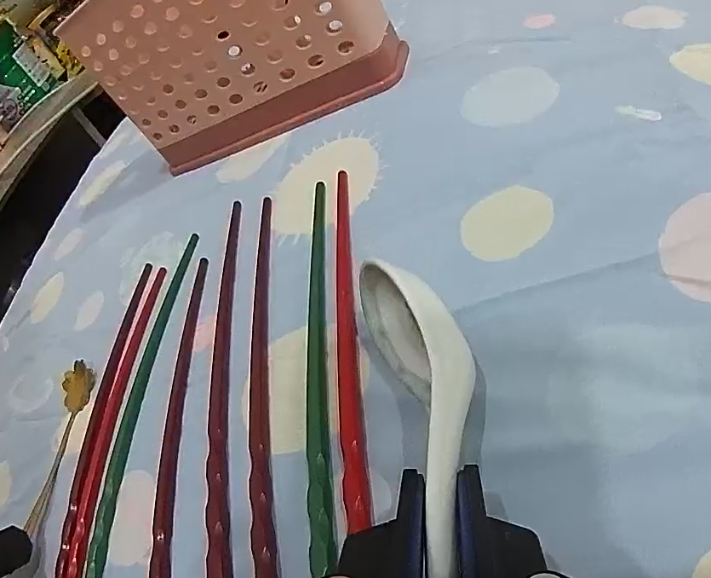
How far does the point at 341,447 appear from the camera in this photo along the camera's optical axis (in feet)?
0.514

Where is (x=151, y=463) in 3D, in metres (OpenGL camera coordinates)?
(-0.087, -0.069, -0.200)

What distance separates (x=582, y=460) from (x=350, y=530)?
0.219ft

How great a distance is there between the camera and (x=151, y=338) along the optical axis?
0.824 feet

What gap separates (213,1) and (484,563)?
11.43 inches

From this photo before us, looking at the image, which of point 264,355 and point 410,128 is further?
point 410,128

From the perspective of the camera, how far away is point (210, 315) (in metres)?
0.237

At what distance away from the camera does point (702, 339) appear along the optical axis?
123mm

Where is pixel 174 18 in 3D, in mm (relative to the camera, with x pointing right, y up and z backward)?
(-109, 157, -264)

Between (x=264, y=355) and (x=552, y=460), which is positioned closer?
(x=552, y=460)

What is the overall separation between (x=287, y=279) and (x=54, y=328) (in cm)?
21.1

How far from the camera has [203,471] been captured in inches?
7.19

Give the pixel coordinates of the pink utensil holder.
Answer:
[234,40]

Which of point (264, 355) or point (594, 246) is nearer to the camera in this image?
point (594, 246)

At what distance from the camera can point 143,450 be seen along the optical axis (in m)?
0.206

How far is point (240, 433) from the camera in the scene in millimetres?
185

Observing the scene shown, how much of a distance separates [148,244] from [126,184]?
13.3cm

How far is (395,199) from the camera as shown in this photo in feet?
0.724

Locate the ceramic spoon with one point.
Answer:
[430,381]
